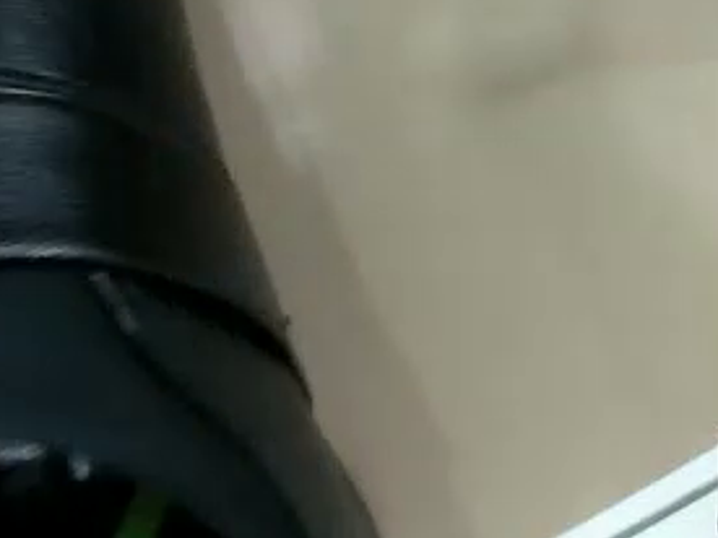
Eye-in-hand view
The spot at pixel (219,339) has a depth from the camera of 11.5 cm.
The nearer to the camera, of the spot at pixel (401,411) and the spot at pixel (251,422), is the spot at pixel (251,422).
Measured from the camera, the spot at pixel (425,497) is 20.3 cm away.
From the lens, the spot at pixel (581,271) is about 19.1 cm away.
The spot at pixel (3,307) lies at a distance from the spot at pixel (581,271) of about 12.6 cm.
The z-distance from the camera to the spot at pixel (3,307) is 9.7 cm.
